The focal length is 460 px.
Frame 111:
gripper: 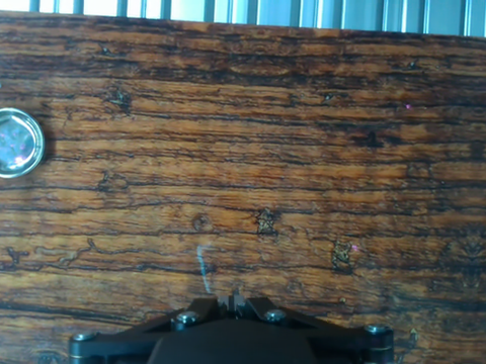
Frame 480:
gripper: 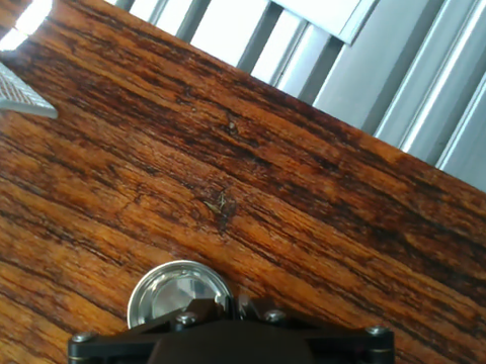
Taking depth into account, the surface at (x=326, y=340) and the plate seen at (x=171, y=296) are 16.5 cm apart.
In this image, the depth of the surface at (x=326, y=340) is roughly 11.9 cm.
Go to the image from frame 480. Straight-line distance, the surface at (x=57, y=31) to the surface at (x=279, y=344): 24.8 cm.
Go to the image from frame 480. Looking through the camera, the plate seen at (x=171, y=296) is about 26.9 cm away.
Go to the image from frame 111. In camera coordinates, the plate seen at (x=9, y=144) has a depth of 43.3 cm.
